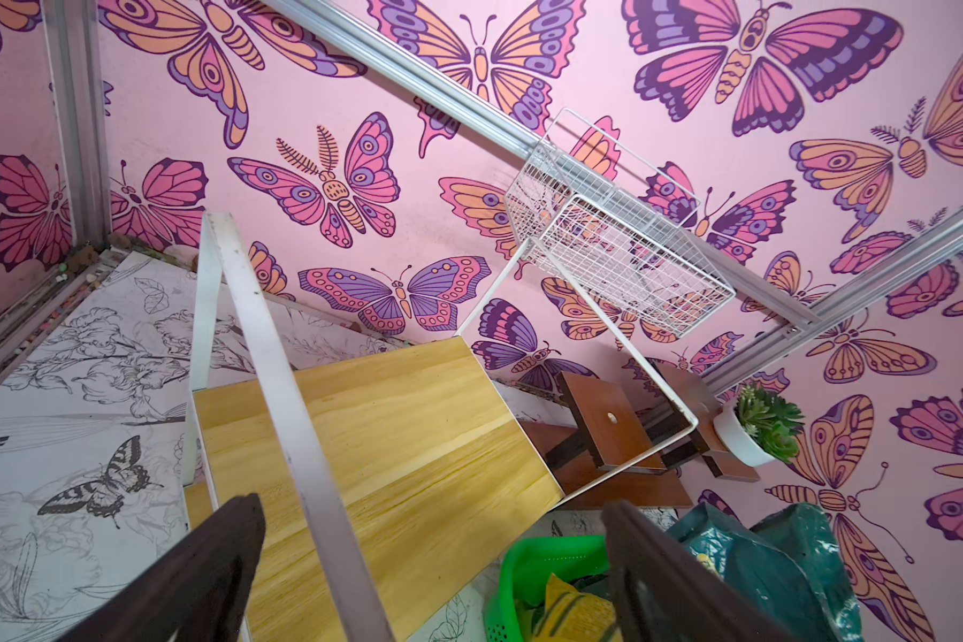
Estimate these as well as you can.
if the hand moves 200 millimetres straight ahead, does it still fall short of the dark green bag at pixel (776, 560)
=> No
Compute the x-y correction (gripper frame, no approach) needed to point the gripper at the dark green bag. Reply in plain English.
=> Translate 248 millimetres to the right and 177 millimetres down.
